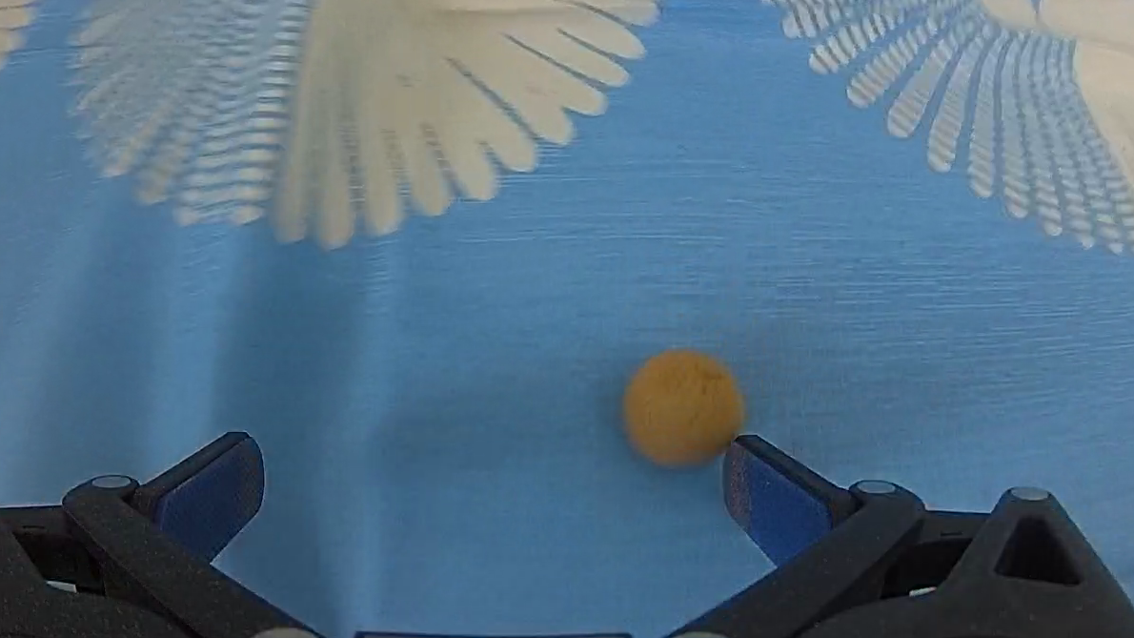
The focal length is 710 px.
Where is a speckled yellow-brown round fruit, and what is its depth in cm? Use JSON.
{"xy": [684, 408], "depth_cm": 14.6}
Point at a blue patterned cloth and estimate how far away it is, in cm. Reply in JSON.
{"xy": [329, 51], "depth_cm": 20.2}
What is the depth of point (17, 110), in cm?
23.2
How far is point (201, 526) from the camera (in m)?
0.105
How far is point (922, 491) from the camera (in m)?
0.147
